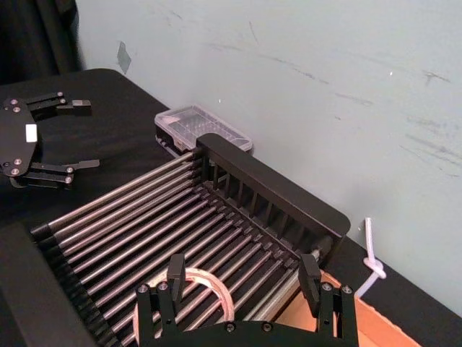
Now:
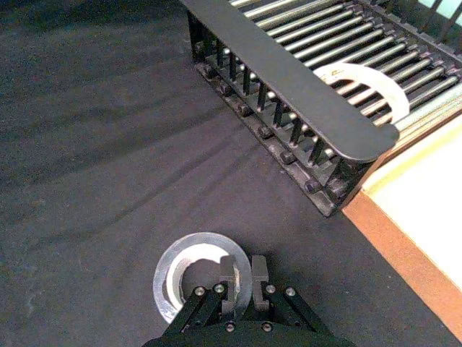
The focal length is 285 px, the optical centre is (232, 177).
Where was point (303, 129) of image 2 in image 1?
out of view
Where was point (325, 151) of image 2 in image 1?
out of view
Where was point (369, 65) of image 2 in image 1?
[217, 263]
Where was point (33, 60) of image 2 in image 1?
out of view
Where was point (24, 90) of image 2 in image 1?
out of view
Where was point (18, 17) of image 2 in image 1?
out of view
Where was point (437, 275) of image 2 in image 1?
out of view
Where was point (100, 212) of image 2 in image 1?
out of view
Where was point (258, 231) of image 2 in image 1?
out of view
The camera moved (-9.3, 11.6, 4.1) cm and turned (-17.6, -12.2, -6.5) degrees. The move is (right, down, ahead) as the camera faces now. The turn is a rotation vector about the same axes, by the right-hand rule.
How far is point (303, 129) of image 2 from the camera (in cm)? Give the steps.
In image 1: out of view, so can't triangulate
Depth by eye ≈ 24.4 cm
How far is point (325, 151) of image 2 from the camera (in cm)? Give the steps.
In image 1: out of view, so can't triangulate
Depth by eye ≈ 23.0 cm
